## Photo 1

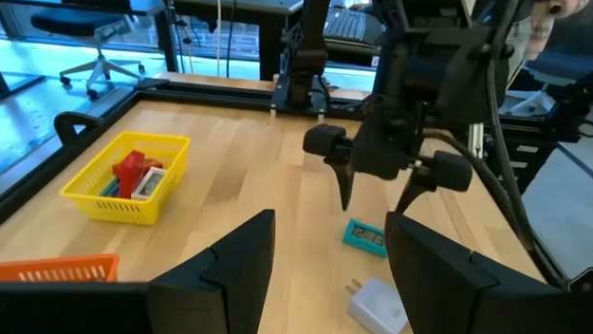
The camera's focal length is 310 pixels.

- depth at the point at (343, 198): 39.9 centimetres.
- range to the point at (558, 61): 255.9 centimetres.
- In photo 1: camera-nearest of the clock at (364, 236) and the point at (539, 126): The clock at (364, 236).
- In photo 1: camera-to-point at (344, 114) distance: 69.5 centimetres.
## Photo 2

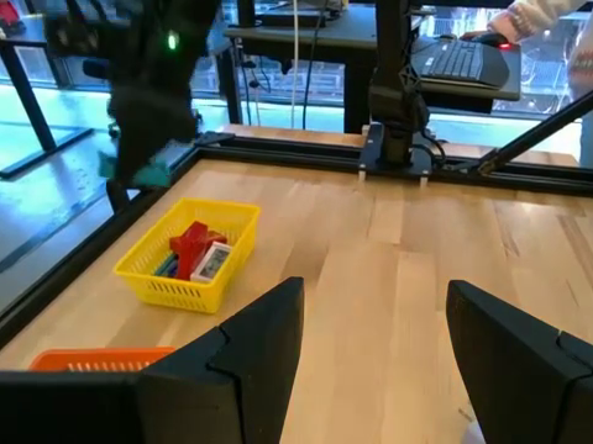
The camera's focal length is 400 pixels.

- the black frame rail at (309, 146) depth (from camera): 77.0 centimetres.
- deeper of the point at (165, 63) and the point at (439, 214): The point at (439, 214).
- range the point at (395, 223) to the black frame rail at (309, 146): 27.1 centimetres.
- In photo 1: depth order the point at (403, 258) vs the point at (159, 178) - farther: The point at (159, 178).
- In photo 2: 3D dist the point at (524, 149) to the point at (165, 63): 54.3 centimetres.
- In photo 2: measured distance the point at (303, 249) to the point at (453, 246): 20.7 centimetres.
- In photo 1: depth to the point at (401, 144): 28.7 centimetres.
